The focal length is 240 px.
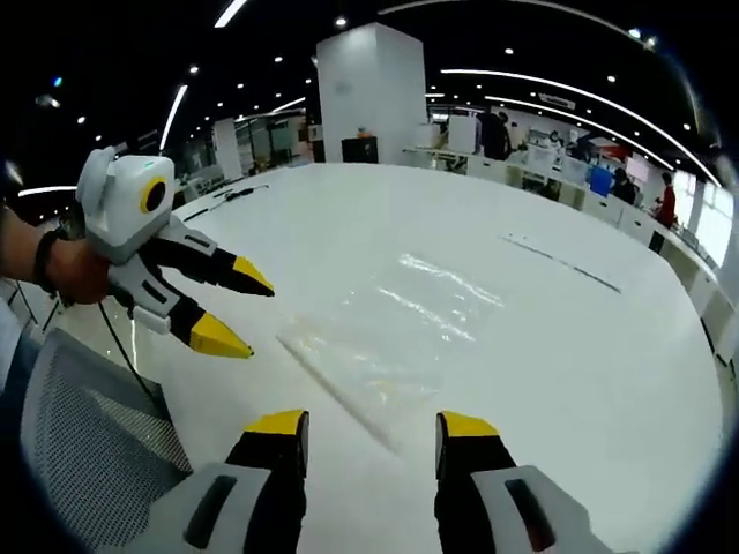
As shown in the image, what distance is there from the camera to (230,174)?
460.2cm

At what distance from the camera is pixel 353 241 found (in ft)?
1.426

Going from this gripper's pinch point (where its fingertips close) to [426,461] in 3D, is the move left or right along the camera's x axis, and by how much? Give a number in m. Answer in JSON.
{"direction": "right", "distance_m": 0.031}

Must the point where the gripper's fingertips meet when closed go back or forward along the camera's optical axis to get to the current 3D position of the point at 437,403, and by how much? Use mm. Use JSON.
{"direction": "forward", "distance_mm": 63}

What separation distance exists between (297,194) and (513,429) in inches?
34.06

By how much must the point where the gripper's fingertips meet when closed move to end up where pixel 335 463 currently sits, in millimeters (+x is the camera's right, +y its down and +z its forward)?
(-37, 70, 25)

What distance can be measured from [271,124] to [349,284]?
6.398m

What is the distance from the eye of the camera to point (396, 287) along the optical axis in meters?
0.321

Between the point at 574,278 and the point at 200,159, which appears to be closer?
the point at 574,278

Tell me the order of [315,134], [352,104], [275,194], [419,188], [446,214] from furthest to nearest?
[315,134] > [352,104] > [275,194] > [419,188] > [446,214]

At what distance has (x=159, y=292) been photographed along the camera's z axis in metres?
0.118

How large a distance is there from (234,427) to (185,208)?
1.364 metres

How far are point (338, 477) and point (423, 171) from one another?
115.8cm

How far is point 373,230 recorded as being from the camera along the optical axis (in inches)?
18.61

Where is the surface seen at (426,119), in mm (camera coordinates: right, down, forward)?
(687, -2161, 2341)

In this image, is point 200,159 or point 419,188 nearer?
point 419,188

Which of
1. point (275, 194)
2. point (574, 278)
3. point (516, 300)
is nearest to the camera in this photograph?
point (516, 300)

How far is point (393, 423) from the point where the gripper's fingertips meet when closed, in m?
0.070

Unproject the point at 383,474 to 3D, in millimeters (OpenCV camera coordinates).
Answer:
(10, 130, 144)

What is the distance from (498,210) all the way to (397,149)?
220.3cm

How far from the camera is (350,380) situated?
215 mm

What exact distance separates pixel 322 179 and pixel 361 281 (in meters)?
0.807

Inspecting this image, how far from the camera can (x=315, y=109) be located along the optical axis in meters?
2.420

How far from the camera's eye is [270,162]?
16.442ft

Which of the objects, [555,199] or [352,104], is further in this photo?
[555,199]

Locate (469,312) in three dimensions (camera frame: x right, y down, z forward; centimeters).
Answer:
(11.9, 1.9, 27.7)

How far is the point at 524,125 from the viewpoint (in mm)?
3590
